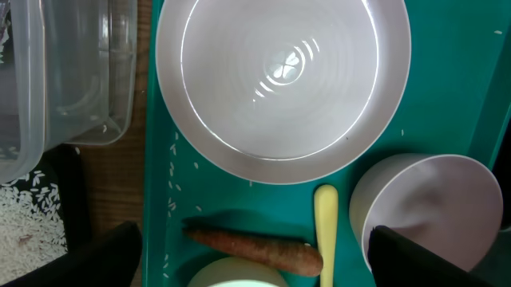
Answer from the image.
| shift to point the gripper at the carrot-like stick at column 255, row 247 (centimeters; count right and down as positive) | +0.0, +10.5 |
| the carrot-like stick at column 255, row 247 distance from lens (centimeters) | 22.2 |
